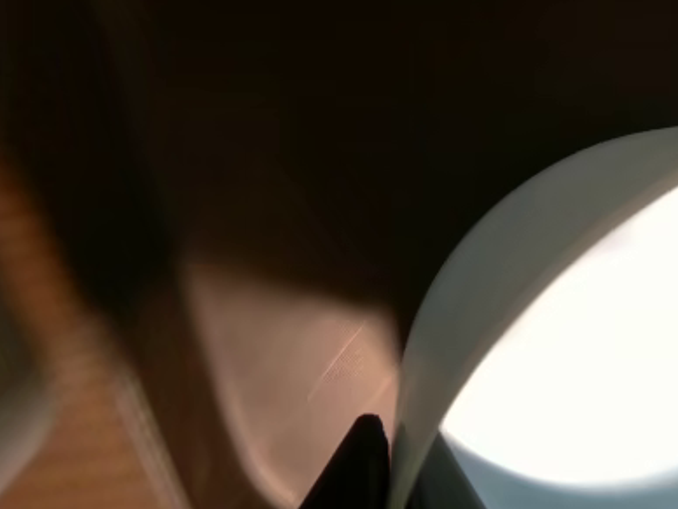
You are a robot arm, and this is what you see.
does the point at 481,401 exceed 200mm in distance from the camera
No.
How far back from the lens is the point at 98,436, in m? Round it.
0.13
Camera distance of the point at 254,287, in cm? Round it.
11
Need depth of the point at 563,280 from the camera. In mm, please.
115
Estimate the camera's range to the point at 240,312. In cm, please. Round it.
12
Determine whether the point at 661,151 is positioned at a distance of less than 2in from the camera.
No.
